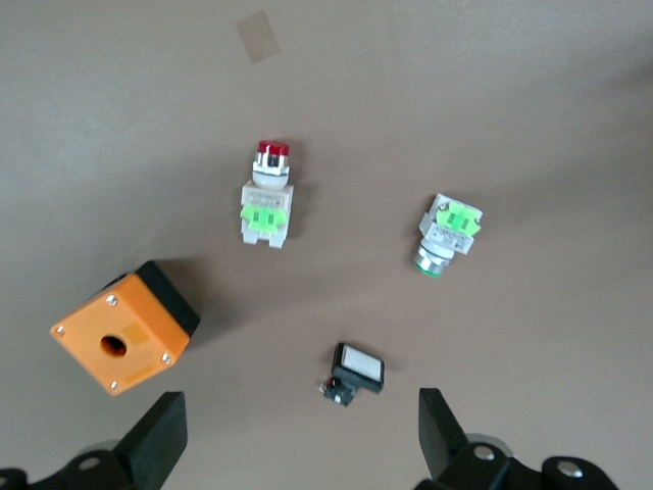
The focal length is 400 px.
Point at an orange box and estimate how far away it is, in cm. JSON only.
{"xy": [130, 334], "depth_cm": 31.3}
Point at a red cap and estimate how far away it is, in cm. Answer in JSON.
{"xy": [280, 148], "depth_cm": 29.7}
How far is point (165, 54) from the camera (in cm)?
29.4
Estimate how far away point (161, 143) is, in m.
0.318
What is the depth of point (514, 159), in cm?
31.6
